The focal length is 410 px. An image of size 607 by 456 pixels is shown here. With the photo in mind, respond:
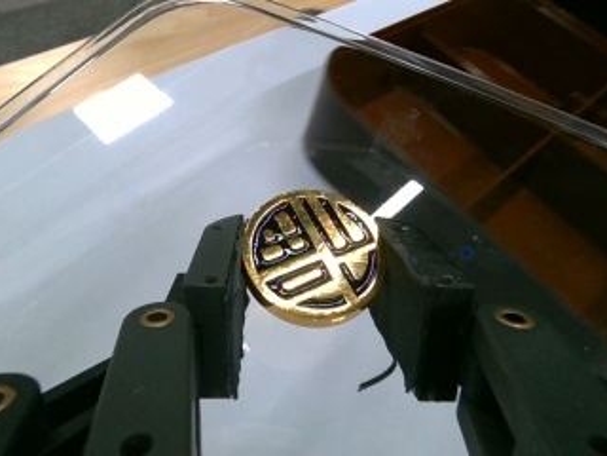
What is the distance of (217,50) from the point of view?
1.121ft

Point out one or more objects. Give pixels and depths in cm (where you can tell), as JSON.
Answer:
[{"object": "clear lid", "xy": [156, 162]}, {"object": "round gold-and-black emblem knob", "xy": [312, 259], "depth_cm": 9.3}]

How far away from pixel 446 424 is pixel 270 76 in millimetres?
271

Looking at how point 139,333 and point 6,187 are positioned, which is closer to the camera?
point 139,333

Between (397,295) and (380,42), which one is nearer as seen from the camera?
(397,295)

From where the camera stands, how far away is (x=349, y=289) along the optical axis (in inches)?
3.51

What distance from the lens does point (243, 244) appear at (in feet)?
0.307

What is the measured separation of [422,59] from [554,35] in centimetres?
13.6

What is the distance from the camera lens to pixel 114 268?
0.223 meters

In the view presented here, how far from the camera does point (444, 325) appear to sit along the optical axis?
77mm

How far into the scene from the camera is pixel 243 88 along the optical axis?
1.045 ft

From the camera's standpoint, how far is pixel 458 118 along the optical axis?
33.2 cm

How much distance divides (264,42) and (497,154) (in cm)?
21.0

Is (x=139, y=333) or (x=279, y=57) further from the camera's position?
(x=279, y=57)

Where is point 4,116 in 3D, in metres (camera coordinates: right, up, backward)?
(-0.201, 0.075, -0.260)

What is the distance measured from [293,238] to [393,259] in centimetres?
2.3

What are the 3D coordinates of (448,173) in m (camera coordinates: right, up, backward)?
(0.107, 0.040, -0.315)

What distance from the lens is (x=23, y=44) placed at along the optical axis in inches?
48.45
